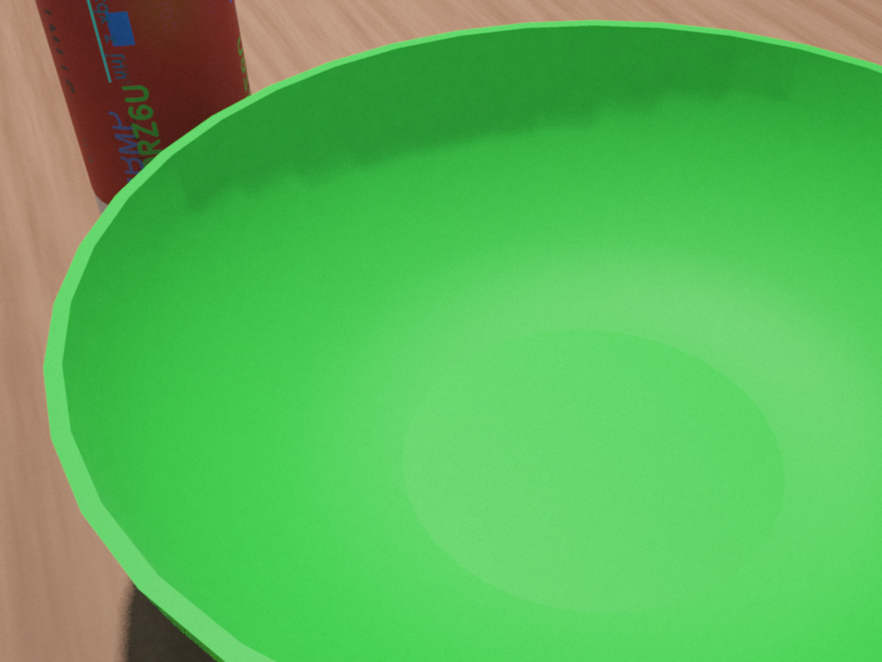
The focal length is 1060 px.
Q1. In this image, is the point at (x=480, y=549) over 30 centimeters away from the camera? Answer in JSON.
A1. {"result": false}

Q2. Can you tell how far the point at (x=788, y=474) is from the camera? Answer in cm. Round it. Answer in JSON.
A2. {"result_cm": 22}

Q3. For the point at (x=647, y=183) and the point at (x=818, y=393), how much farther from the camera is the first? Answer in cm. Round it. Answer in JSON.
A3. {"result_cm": 4}

